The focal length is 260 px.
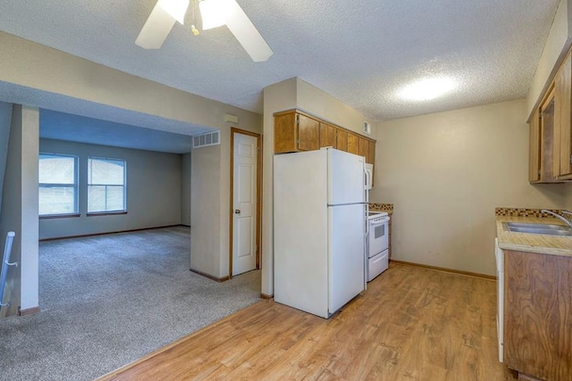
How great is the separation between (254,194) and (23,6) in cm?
309

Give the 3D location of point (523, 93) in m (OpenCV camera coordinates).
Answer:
(3.05, -1.24, 3.28)

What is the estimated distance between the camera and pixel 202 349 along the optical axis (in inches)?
85.3

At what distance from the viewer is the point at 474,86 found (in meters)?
3.05

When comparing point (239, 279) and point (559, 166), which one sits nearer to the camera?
point (559, 166)

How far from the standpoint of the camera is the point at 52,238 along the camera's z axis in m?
6.43

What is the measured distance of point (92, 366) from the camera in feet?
6.43

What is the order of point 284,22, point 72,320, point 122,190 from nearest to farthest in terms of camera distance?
1. point 284,22
2. point 72,320
3. point 122,190

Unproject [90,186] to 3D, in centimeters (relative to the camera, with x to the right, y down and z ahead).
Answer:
(-525, -12, 711)

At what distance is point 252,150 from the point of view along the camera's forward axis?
4242 millimetres

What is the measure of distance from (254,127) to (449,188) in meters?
3.26

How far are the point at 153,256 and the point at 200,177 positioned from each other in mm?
2138

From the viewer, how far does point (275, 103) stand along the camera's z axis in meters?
3.05

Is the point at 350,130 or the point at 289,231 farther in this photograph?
the point at 350,130

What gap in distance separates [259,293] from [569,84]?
134 inches

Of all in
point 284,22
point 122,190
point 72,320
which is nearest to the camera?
point 284,22

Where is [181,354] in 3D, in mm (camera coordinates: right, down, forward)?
(-837, 1310, 2102)

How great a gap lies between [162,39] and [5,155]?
300cm

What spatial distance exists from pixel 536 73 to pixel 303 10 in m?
2.58

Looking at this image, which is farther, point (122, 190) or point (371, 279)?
point (122, 190)

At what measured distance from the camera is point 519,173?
3.54m

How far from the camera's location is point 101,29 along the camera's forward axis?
6.70ft

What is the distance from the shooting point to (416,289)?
338 centimetres
